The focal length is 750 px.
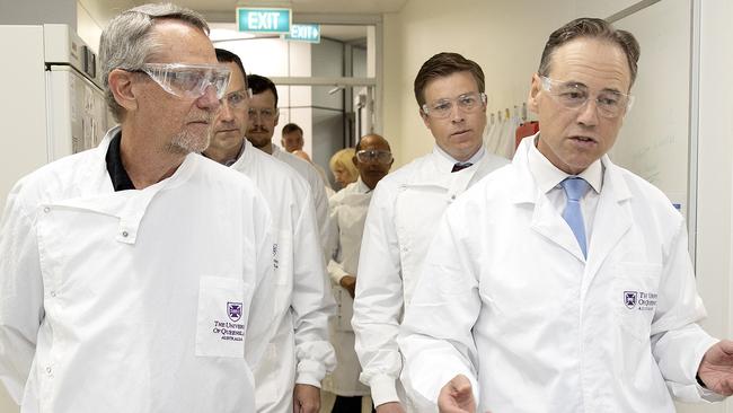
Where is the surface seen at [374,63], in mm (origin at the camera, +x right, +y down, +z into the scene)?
(84, -1425, 7500)

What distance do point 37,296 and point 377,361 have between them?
1082 millimetres

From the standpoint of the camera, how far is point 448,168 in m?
2.40

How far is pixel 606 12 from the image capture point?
2.87 metres

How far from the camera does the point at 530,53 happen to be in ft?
12.4

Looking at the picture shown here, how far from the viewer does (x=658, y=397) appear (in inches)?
59.7

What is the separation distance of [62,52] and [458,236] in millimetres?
1313

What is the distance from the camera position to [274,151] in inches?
135

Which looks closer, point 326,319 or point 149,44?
point 149,44

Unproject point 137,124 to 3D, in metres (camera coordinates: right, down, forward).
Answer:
(-0.48, -0.17, 1.56)

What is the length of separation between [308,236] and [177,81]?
0.87m

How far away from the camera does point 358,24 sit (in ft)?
24.7

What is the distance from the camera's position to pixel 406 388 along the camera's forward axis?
1596 millimetres

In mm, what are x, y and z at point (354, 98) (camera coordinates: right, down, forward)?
(-139, -1263, 8805)

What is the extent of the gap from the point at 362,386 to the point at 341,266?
2.08 feet

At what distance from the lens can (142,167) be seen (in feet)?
5.17

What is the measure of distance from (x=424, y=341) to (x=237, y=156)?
1.06 m

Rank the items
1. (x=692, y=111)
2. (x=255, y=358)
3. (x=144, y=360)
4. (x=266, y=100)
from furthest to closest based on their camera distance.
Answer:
(x=266, y=100), (x=692, y=111), (x=255, y=358), (x=144, y=360)

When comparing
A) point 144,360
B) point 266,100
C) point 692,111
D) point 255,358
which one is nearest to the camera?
point 144,360

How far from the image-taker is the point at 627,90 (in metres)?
1.60

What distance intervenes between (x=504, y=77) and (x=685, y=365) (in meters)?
2.93

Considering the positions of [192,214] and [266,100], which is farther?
[266,100]

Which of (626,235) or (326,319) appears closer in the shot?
(626,235)
